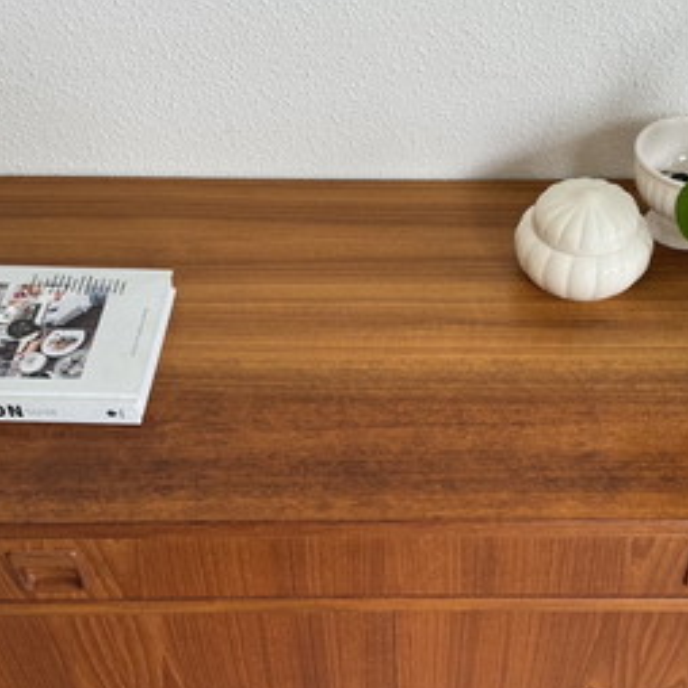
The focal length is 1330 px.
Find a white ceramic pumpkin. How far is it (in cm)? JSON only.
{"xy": [583, 239], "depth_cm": 114.6}
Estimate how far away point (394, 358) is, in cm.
113.5
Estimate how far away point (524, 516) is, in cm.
103.1
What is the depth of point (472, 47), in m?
1.206
